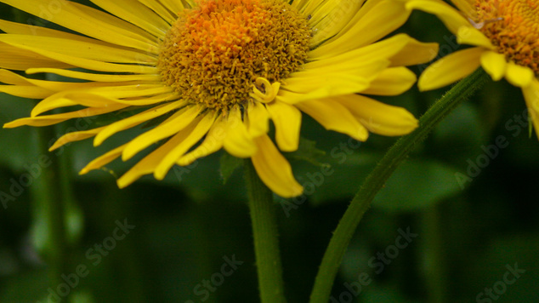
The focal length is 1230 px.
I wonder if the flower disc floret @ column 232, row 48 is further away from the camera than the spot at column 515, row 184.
No
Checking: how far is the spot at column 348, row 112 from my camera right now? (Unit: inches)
5.1
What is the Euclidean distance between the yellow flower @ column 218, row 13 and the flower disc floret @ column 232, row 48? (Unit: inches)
0.4
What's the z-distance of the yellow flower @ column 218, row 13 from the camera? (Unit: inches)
6.4
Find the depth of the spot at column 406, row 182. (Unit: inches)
6.9
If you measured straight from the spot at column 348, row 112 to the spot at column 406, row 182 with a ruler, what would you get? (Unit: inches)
1.9
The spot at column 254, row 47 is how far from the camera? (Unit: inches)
6.1
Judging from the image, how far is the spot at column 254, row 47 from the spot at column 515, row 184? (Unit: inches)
3.5
